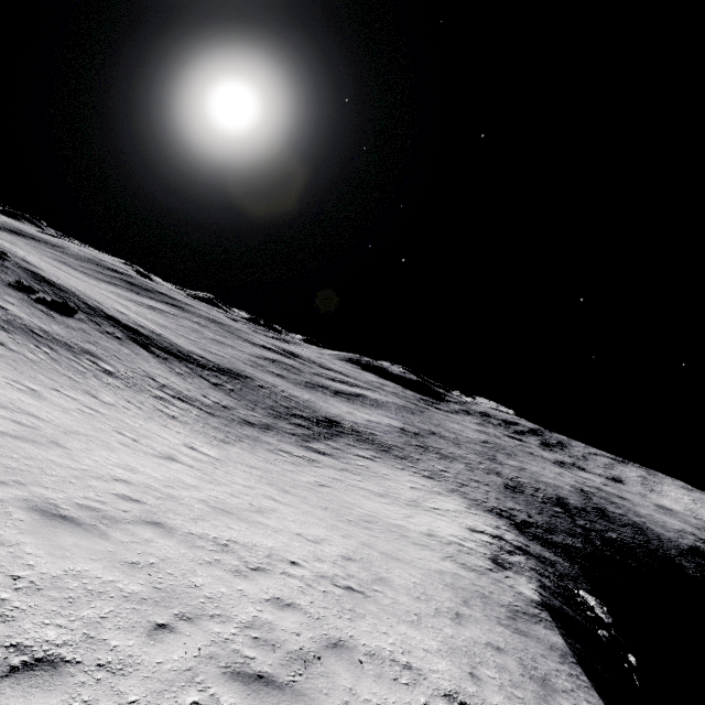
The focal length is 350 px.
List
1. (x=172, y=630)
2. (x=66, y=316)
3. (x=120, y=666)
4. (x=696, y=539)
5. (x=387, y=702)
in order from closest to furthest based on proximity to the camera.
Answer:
(x=120, y=666) → (x=172, y=630) → (x=387, y=702) → (x=66, y=316) → (x=696, y=539)

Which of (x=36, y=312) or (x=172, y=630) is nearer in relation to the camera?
(x=172, y=630)

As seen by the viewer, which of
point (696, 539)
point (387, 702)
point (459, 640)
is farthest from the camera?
point (696, 539)

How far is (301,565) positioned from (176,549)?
3.01 metres

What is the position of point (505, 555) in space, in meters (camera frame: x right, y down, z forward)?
(8.50, 11.32, 19.64)

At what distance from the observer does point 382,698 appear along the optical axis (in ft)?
16.1

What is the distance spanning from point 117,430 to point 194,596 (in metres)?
9.85

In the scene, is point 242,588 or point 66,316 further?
point 66,316

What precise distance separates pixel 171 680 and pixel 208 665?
1.69ft

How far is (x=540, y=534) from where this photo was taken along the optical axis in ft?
104

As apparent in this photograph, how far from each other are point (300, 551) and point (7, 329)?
19.9m

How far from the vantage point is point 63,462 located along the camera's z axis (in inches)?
315

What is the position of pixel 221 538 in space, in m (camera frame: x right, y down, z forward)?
(-2.88, 4.09, 7.77)

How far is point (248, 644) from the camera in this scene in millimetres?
4773

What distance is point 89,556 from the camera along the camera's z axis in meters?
5.09

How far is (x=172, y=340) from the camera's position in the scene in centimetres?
4356

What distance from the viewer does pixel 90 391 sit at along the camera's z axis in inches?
658

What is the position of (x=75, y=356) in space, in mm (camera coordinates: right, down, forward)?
(-16750, 233, 21312)

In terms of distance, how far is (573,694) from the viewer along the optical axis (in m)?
8.21

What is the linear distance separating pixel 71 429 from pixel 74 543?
686 centimetres

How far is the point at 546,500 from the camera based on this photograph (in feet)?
149

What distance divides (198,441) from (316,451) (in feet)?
41.4

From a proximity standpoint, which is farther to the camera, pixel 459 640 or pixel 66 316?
pixel 66 316
